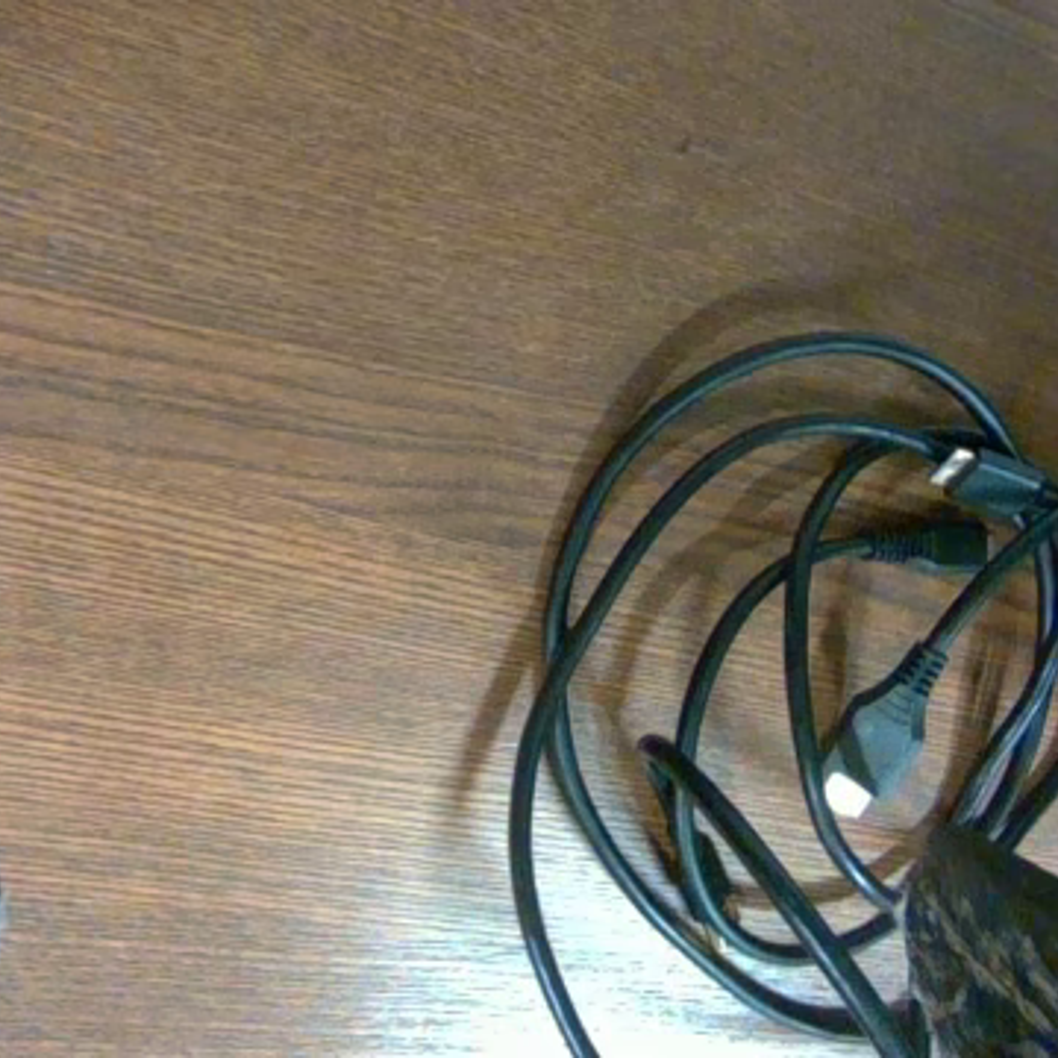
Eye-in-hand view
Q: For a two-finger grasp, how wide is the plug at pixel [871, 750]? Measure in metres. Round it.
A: around 0.02 m
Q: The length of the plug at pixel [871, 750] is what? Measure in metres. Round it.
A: around 0.05 m
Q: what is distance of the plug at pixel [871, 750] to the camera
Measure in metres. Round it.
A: around 0.26 m
